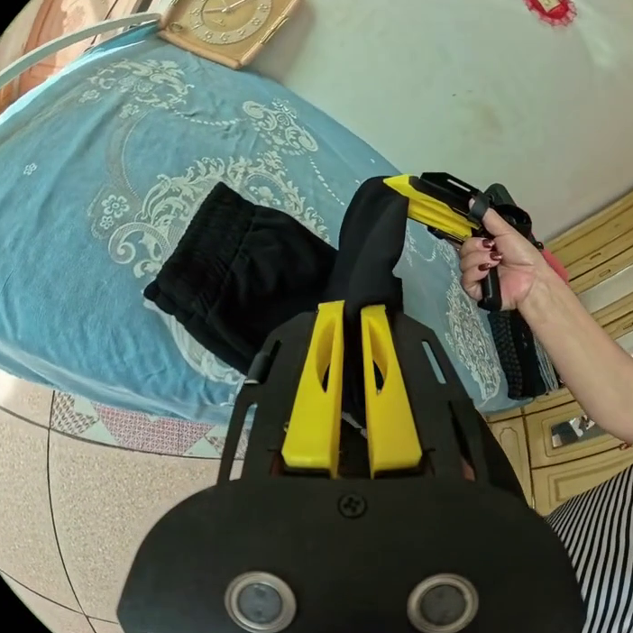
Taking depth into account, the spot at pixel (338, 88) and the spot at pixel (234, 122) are 89 centimeters apart.
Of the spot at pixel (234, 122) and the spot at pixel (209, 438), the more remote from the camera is the spot at pixel (209, 438).
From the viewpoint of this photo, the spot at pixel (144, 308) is 48 centimeters away.
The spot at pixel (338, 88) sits 126 centimeters from the camera.
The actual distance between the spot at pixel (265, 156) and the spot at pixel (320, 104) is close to 92 centimeters.
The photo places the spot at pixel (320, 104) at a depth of 137 centimeters.
